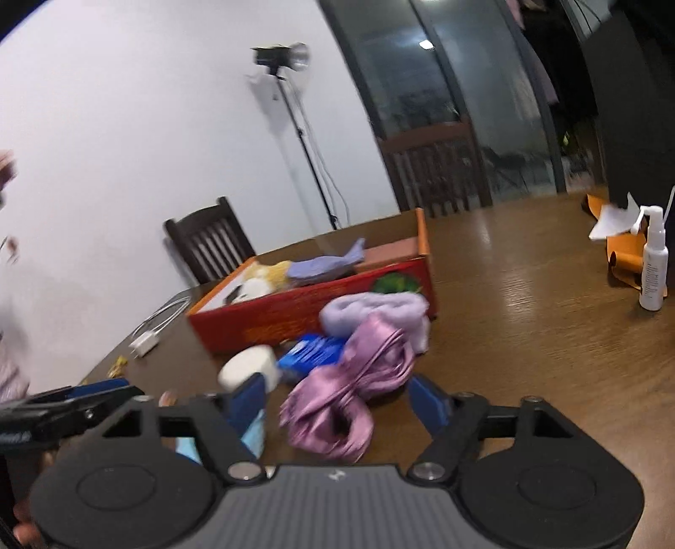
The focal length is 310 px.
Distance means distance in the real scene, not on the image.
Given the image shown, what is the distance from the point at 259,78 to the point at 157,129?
108.0cm

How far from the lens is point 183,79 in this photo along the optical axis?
1034 mm

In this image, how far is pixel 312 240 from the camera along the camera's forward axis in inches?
21.70

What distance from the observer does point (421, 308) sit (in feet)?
0.859

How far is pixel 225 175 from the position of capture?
50.94 inches

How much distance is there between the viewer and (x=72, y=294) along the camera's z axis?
0.590m

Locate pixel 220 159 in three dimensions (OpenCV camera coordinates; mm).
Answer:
(-552, -681, 1273)

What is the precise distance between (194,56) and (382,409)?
5.824ft

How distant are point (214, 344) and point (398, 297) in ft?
0.901

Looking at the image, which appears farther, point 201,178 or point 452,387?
point 201,178

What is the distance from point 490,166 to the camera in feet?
5.727

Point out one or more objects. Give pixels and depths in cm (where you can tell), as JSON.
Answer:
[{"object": "white roll", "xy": [249, 363]}, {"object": "red box", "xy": [262, 317], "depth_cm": 36.9}, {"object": "blue packet", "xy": [312, 353], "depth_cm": 30.0}, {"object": "pink satin cloth", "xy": [350, 397], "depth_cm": 22.4}, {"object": "white spray bottle", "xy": [653, 262]}, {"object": "fluffy lavender cloth", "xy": [378, 306], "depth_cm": 27.4}]

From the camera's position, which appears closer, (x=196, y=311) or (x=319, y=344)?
(x=319, y=344)

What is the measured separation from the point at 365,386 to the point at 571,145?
311.3 cm

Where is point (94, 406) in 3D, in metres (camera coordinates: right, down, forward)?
(-0.191, 0.079, 0.181)

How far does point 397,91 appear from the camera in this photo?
1.639 m

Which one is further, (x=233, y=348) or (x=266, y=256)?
(x=266, y=256)

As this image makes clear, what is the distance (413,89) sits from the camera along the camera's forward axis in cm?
160.9
